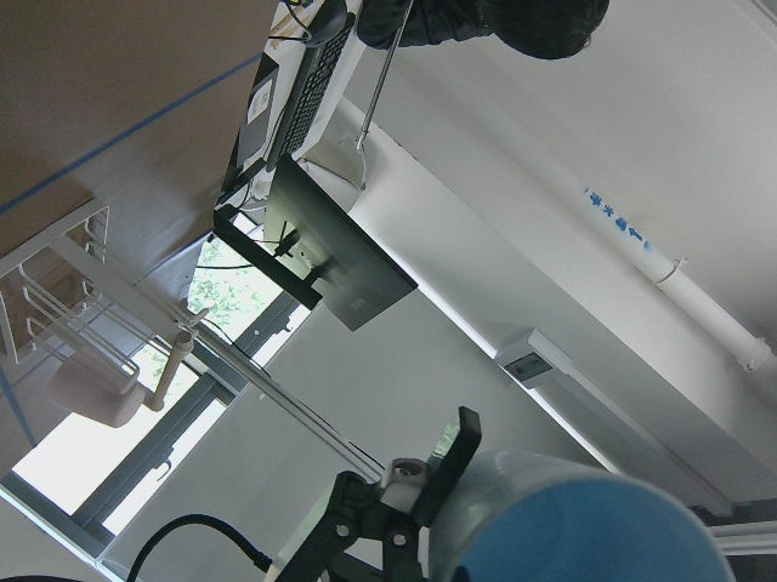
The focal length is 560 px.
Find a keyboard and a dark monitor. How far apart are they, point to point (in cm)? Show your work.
Keyboard: pixel (319, 61), depth: about 114.4 cm
Dark monitor: pixel (322, 245), depth: about 106.9 cm
Gap across the image: about 38.1 cm
Depth gap = 114.4 - 106.9 = 7.5 cm
Straight-line distance = sqrt(gap across the image^2 + depth gap^2) = sqrt(38.1^2 + 7.5^2) = 38.8 cm
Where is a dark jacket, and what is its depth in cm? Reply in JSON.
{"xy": [435, 21], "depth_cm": 123.4}
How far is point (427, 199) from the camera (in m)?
2.430
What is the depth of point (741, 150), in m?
2.298
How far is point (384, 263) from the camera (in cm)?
96.0
